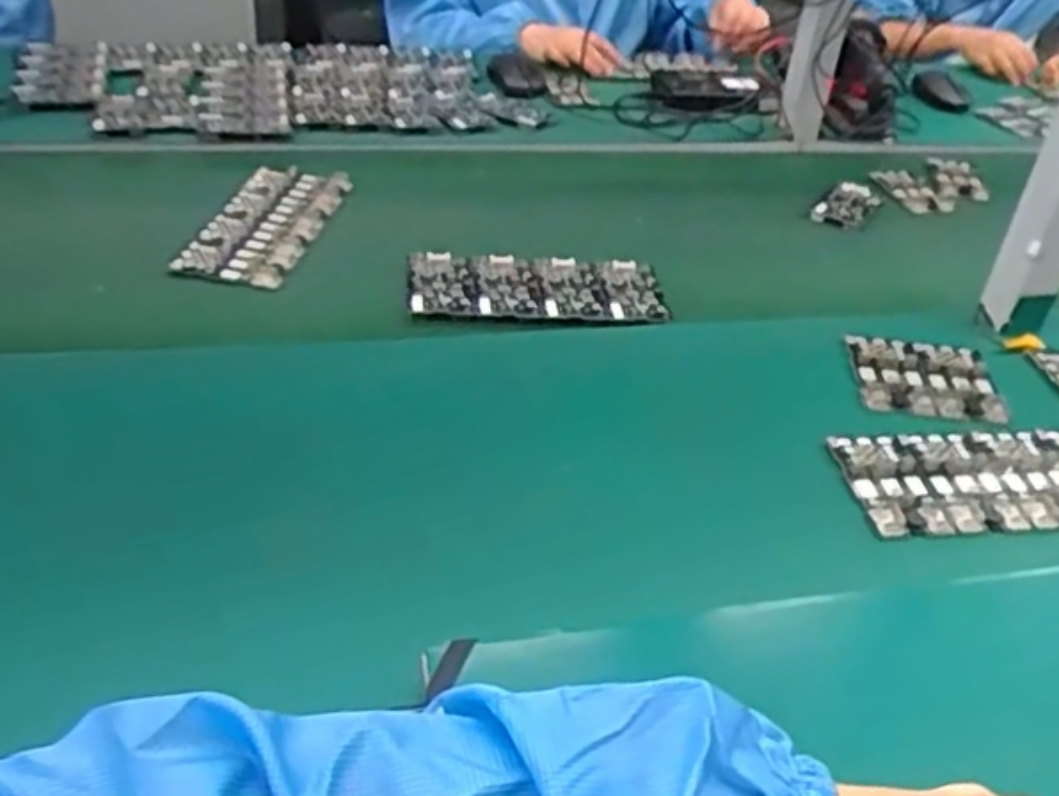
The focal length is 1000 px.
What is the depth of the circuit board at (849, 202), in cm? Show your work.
Edge pixels: (812, 206), (880, 205)
Physical span ≈ 7.5 cm
Apparent span = sqrt((880 - 812)^2 + (206 - 205)^2) = 68 px
Distance from the camera = focal length * physical span / apparent span = 1000 * 7.5 / 68 = 110.3 cm
